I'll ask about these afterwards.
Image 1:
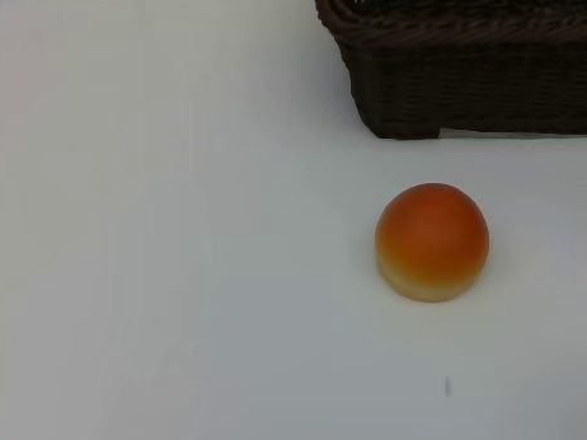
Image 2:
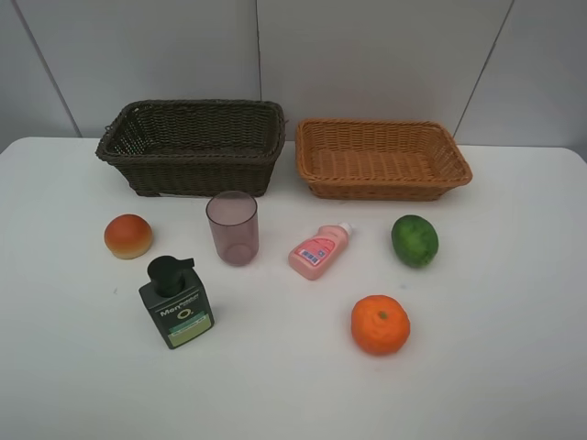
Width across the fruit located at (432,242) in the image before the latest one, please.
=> 6.4cm
